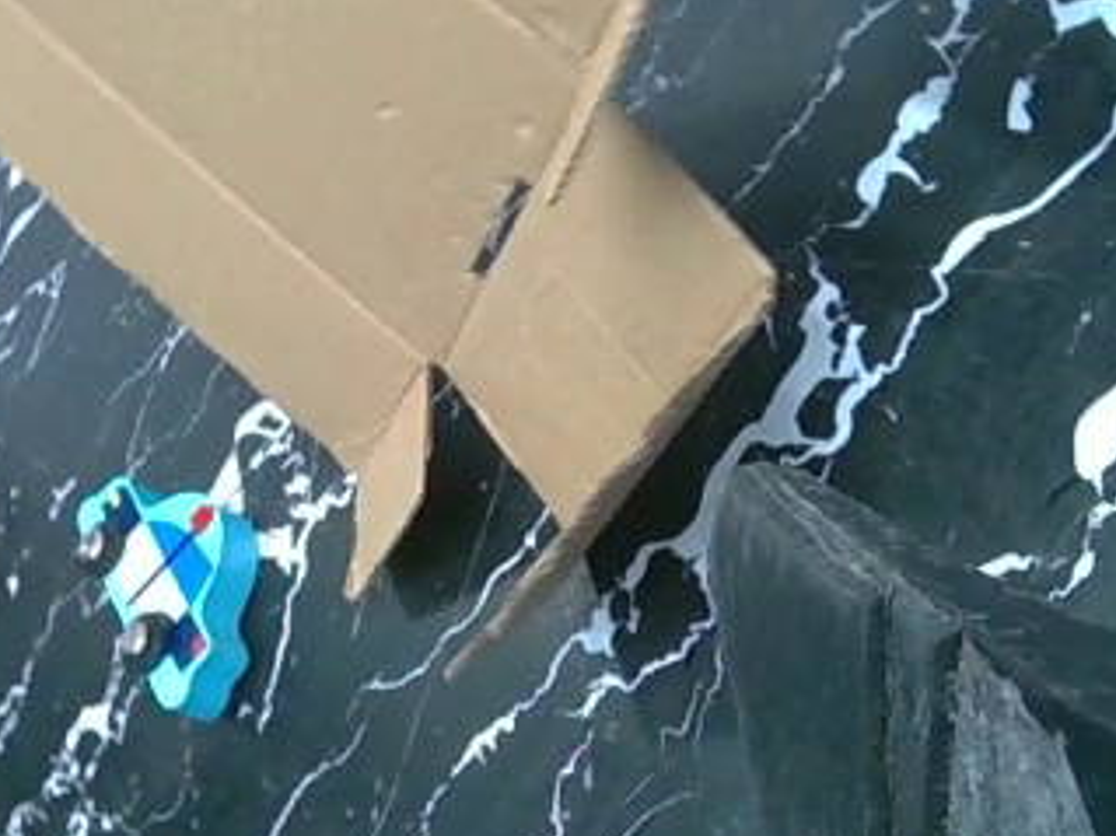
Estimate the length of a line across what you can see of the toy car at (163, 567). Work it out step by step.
True size ≈ 5.5 cm
Endpoints: (150, 692), (172, 494)
Size in the image = √((172 - 150)² + (692 - 494)²) = 199 px
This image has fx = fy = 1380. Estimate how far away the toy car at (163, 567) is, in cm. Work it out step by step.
Distance = focal length × true size / size in the image = 1380 × 5.5 / 199 = 38.1 cm
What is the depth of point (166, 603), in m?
0.361
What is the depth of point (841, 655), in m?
0.101
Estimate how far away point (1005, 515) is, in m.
0.236
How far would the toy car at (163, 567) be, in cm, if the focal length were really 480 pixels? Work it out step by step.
Distance = focal length × true size / size in the image = 480 × 5.5 / 199 = 13.3 cm
